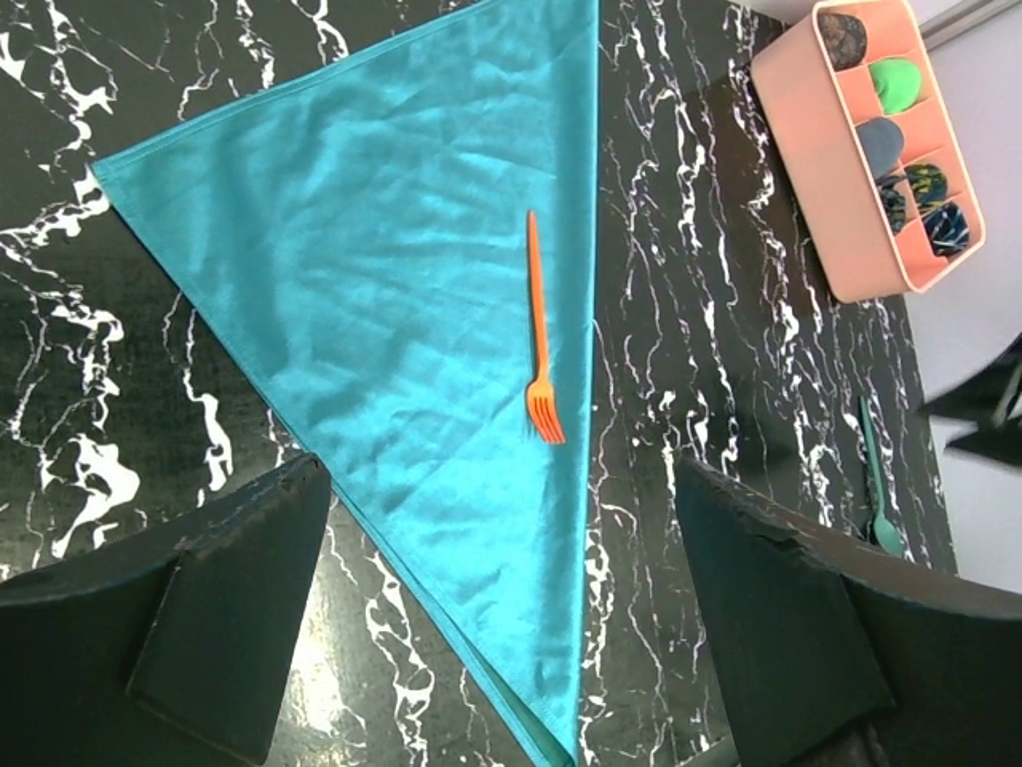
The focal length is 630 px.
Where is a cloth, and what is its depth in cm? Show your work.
Location: (896, 75)
Endpoints: (891, 60), (907, 107)
Size in pixels = √((907 - 891)² + (107 - 60)²) = 50 px
Actual size ≈ 5.5 cm
Distance = focal length · actual size / size in pixels = 630 · 5.5 / 50 = 69.3 cm
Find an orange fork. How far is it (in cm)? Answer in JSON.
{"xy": [540, 390], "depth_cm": 45.5}
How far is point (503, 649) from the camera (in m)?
0.414
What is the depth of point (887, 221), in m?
0.609
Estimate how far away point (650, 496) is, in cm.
50.6
